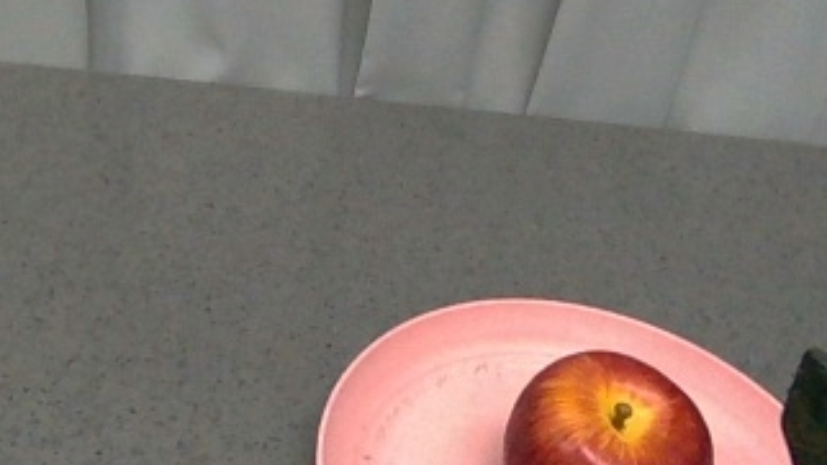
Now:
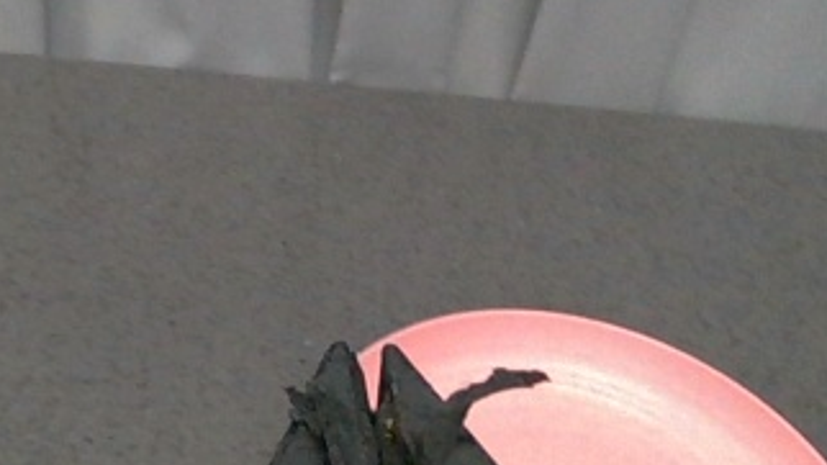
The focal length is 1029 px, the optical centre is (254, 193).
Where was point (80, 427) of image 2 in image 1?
[125, 399]
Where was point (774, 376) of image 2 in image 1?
[771, 367]
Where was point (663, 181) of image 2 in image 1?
[670, 190]
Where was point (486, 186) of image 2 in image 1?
[502, 192]
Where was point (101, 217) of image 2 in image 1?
[142, 215]
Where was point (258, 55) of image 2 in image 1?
[287, 70]
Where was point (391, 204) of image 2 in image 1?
[412, 207]
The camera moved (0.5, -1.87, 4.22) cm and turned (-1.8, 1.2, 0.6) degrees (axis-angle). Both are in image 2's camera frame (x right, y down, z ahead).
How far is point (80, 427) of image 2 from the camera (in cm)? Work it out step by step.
Match in image 1: (125, 399)
Lens distortion: small
Without the rotation = (125, 399) rotated by (1.8, -1.2, -0.6) degrees = (106, 368)
Shift in y = 368 − 427 = -59 px
Pixels from centre = 368 − 193 = 175 px
Depth = (focal length × move down − pixels from centre × move ahead) ÷ shift = (1029 × (-1.87) − 175 × 4.22) ÷ (-59) = (-1924.23 − 738.5) ÷ (-59) = -2662.73 ÷ (-59) = 45.1 cm
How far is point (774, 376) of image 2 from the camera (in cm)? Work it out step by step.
Match in image 1: (771, 367)
Lens distortion: small
Without the rotation = (771, 367) rotated by (1.8, -1.2, -0.6) degrees = (744, 327)
Shift in y = 327 − 376 = -49 px
Pixels from centre = 327 − 193 = 134 px
Depth = (focal length × move down − pixels from centre × move ahead) ÷ shift = (1029 × (-1.87) − 134 × 4.22) ÷ (-49) = (-1924.23 − 565.48) ÷ (-49) = -2489.71 ÷ (-49) = 50.8 cm
